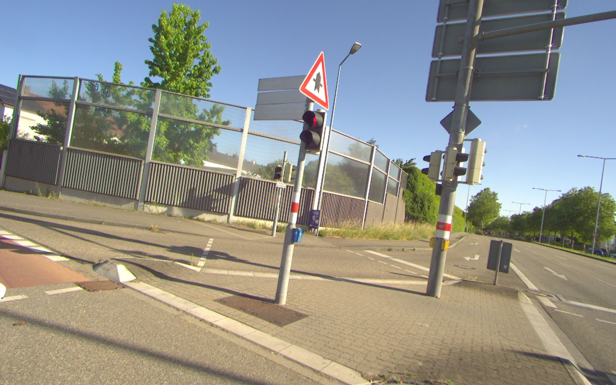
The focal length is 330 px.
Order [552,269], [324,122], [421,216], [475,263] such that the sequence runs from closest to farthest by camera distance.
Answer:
[324,122]
[475,263]
[552,269]
[421,216]

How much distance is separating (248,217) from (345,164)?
6.03 m

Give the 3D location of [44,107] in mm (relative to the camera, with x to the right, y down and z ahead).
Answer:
(-12651, -3914, 16150)

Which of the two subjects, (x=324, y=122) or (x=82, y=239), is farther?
(x=82, y=239)

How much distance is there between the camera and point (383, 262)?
35.7ft

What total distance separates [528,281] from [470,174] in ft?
22.9

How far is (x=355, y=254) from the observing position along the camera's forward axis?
40.0 ft

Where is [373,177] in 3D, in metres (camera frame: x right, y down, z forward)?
(4.00, -0.88, 20.11)

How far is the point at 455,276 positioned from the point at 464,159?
5.13 m

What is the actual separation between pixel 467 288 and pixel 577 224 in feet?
293

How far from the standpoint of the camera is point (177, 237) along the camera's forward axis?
10616 millimetres

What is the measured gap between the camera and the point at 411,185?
29.6m

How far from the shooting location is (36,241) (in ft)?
23.5

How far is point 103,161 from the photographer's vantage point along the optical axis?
14964 mm

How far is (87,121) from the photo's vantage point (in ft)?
50.5

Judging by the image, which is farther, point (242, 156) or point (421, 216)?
point (421, 216)

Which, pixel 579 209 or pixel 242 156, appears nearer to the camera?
pixel 242 156

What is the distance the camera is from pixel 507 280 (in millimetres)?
10529

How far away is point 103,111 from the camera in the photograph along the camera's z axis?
1532 cm

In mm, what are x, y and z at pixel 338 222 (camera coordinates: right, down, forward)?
(1644, 1555, 17714)

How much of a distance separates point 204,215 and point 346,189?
759 centimetres

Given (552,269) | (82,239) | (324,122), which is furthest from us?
(552,269)

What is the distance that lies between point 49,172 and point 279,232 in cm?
1088
